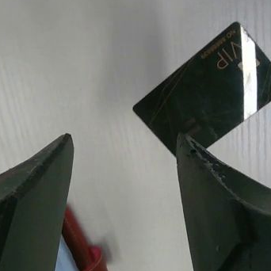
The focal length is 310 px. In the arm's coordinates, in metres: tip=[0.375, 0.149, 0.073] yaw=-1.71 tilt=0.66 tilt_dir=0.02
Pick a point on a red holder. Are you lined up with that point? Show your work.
Red holder: at (83, 255)
Going straight down, the gripper lands at: (136, 110)
Error right in the picture ≈ -0.039 m
Error up in the picture ≈ -0.116 m
Picture right, in the arm's axes = (cos(yaw), sin(yaw)) = (cos(-1.71), sin(-1.71)) = (-0.139, -0.990)
Picture up, in the arm's axes = (-sin(yaw), cos(yaw)) = (0.990, -0.139)
Move = error right × picture right + error up × picture up = -0.039 × (-0.139, -0.990) + (-0.116) × (0.990, -0.139) = (-0.109, 0.055) m
Goal = tip + move = (0.375, 0.149) + (-0.109, 0.055) = (0.266, 0.204) m
Length of the move = √((-0.109)² + 0.055²) = 0.122 m
Lined up (within 0.02 m)? 0.122 ≥ 0.02, so no
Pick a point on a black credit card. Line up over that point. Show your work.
Black credit card: at (212, 93)
Going straight down, the gripper lands at: (136, 110)
Error right in the picture ≈ 0.049 m
Error up in the picture ≈ 0.014 m
Picture right, in the arm's axes = (cos(yaw), sin(yaw)) = (cos(-1.71), sin(-1.71)) = (-0.139, -0.990)
Picture up, in the arm's axes = (-sin(yaw), cos(yaw)) = (0.990, -0.139)
Move = error right × picture right + error up × picture up = 0.049 × (-0.139, -0.990) + 0.014 × (0.990, -0.139) = (0.007, -0.050) m
Goal = tip + move = (0.375, 0.149) + (0.007, -0.050) = (0.382, 0.099) m
Length of the move = √(0.007² + (-0.050)²) = 0.050 m
Already lined up (within 0.02 m)? 0.050 ≥ 0.02, so no
